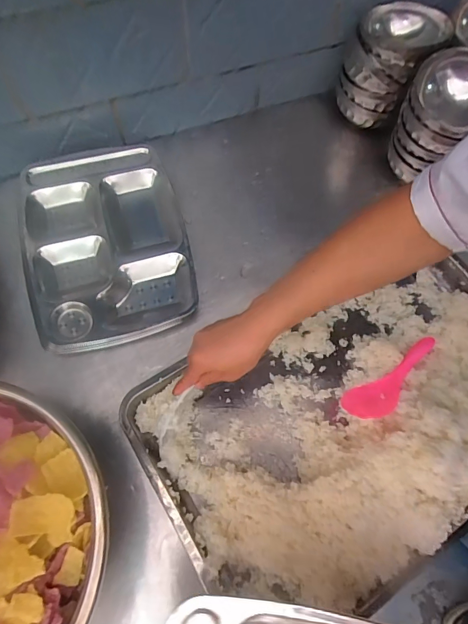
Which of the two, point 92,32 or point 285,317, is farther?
point 92,32

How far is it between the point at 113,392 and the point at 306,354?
31.2 cm

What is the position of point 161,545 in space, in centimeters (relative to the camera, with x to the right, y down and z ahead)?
(-9.7, 31.5, 50.8)

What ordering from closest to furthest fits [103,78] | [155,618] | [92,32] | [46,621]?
[46,621]
[155,618]
[92,32]
[103,78]

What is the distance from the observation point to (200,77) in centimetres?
68.3

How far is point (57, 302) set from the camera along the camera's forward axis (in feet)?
1.99

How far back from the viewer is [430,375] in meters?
0.56

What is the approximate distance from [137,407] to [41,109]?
500 millimetres

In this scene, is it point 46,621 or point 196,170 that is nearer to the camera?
point 46,621

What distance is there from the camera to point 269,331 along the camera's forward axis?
42.0 cm

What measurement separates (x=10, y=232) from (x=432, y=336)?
2.615 ft

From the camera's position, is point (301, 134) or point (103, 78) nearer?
point (103, 78)

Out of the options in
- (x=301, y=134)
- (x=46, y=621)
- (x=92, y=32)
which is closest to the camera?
(x=46, y=621)

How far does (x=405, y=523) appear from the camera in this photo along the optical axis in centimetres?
46.9

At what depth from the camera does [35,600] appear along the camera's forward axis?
1.224 feet

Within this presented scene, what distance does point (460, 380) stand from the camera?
1.880 ft

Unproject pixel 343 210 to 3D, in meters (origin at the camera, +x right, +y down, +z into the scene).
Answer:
(0.213, -0.196, 0.747)

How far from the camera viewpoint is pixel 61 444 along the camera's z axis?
44.3 centimetres

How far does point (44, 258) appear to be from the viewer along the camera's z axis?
0.62m

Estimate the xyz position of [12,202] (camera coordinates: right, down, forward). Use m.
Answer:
(-0.424, -0.209, 0.733)

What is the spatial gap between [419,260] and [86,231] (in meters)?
0.52

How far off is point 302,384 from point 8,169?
0.64 metres

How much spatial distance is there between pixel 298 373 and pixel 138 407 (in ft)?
0.83
